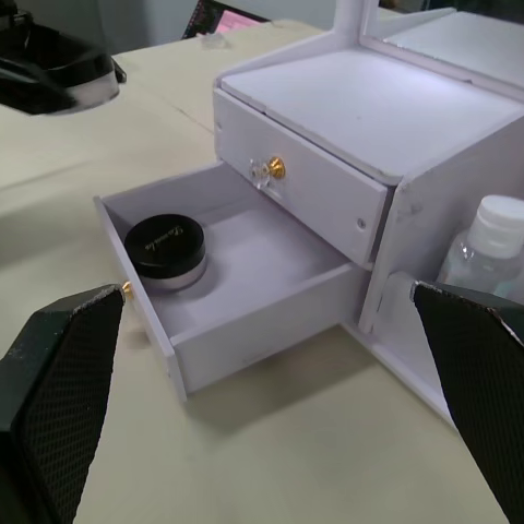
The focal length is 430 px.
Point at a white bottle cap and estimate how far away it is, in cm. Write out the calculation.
Pixel: (504, 223)
Endpoints: (489, 255), (515, 198)
Span in the image = √((515 - 489)² + (255 - 198)²) = 63 px
Physical span ≈ 2.6 cm
Depth = focal length × physical span / span in the image = 430 × 2.6 / 63 = 17.7 cm
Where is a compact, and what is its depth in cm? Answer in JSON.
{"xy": [164, 246], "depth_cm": 27.7}
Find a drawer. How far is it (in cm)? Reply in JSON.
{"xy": [281, 295], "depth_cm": 22.3}
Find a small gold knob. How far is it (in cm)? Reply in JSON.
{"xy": [276, 166], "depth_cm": 25.4}
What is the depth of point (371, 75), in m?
0.281
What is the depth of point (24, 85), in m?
0.234
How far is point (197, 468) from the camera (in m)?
0.214
